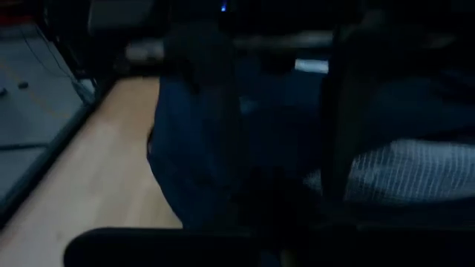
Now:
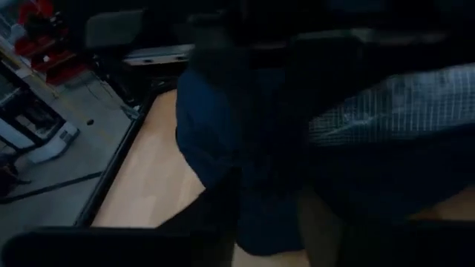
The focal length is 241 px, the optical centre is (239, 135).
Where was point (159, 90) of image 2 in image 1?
[123, 74]
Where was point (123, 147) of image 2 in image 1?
[70, 130]
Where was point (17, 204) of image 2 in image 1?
out of view
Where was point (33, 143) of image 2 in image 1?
out of view
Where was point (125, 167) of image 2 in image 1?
[69, 154]
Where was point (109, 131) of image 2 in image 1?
[47, 100]
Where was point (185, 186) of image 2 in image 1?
[140, 189]
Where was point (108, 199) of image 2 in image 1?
[41, 190]
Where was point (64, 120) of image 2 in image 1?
out of view
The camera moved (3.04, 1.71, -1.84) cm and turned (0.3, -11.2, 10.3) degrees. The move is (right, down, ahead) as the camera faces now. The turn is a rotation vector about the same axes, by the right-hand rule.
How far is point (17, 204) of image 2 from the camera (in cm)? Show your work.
In image 1: out of view, so can't triangulate
Depth by eye ≈ 248.1 cm
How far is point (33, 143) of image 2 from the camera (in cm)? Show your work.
In image 1: out of view, so can't triangulate
Depth by eye ≈ 282.5 cm
